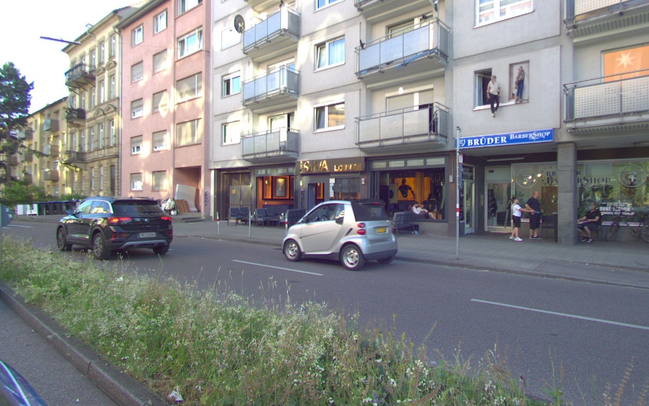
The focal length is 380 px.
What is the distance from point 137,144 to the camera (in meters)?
30.4

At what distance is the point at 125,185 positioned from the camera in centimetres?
3149

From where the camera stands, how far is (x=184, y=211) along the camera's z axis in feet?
84.5

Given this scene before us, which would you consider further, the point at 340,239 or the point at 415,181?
the point at 415,181

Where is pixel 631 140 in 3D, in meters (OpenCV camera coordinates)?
(9.25, -1.84, 11.66)

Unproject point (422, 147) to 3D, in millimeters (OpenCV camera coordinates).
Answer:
(3728, -2041, 14531)

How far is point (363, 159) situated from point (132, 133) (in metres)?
22.8

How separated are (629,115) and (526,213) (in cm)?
398

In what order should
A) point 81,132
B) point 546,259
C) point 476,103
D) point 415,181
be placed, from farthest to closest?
point 81,132, point 415,181, point 476,103, point 546,259

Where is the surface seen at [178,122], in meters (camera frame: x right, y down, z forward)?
(-9.78, -5.27, 25.51)

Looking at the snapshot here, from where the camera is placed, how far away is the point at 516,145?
41.8 feet

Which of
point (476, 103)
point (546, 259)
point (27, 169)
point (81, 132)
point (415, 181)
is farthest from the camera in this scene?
point (27, 169)

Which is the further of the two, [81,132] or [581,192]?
[81,132]

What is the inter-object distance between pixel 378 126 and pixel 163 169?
1872 centimetres

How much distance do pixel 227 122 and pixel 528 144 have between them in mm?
15957

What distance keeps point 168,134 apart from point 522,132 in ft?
75.4

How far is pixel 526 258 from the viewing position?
31.3ft

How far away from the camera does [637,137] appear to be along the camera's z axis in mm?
11200

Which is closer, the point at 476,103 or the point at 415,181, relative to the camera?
the point at 476,103

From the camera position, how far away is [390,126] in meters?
14.4

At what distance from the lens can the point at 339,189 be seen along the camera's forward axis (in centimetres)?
1733

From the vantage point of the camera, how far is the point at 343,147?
16903 mm

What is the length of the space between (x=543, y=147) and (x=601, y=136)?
2223 mm
